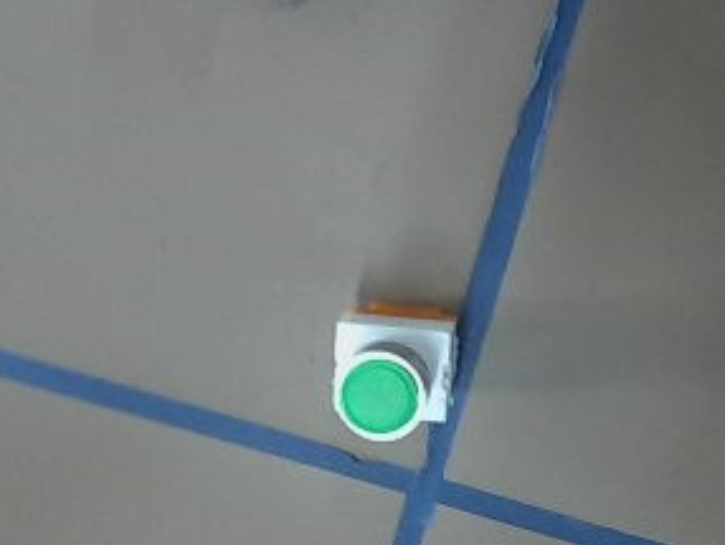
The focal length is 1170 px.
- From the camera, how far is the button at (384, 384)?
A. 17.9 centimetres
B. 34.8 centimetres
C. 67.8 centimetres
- B
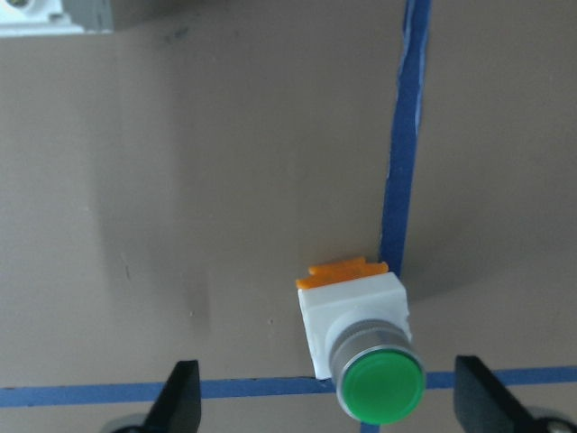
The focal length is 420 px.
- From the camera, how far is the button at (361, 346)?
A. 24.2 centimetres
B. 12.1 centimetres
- B
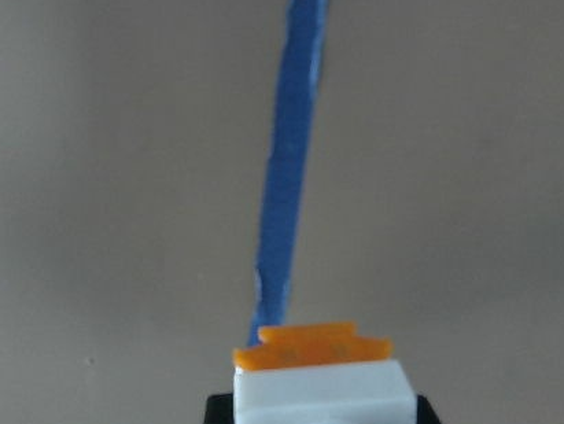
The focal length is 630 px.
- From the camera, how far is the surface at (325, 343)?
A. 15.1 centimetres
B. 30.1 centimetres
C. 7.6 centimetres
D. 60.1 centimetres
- A
